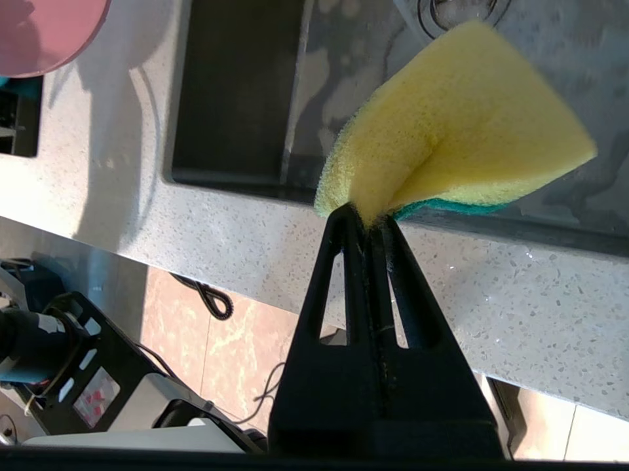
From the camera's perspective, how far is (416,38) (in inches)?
22.22

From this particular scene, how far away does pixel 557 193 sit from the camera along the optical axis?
0.465 metres

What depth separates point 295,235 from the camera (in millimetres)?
393

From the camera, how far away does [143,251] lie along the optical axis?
511mm

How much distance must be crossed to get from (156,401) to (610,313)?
0.462 meters

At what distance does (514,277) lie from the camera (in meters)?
0.298

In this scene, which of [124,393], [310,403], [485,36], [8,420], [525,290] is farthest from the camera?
[8,420]

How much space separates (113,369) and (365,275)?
545 mm

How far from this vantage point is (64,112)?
23.77 inches

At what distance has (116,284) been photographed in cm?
201.9

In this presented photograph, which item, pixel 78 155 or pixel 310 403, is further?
pixel 78 155

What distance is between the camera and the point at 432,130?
0.405 ft

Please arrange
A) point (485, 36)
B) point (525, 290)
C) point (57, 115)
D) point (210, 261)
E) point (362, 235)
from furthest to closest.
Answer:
point (57, 115) > point (210, 261) > point (525, 290) > point (485, 36) > point (362, 235)

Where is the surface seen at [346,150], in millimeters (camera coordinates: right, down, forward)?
(9, -24, 120)

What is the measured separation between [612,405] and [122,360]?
52.3 centimetres

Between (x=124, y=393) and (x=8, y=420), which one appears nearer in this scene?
(x=124, y=393)

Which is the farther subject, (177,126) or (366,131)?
(177,126)

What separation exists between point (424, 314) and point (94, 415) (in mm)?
573

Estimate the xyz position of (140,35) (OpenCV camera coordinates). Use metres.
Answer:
(-0.212, -0.244, 0.515)

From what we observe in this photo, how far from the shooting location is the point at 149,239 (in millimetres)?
504

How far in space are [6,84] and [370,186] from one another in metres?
0.787

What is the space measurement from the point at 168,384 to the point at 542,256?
1.417 ft

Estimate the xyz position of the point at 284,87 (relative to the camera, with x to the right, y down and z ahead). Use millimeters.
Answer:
(-45, -220, 627)
